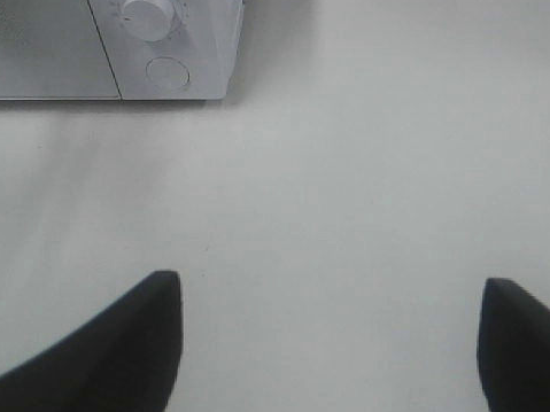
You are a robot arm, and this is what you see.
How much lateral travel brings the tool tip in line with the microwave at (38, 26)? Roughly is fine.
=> Left 9 in.
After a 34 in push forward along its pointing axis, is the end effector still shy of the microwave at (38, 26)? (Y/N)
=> N.
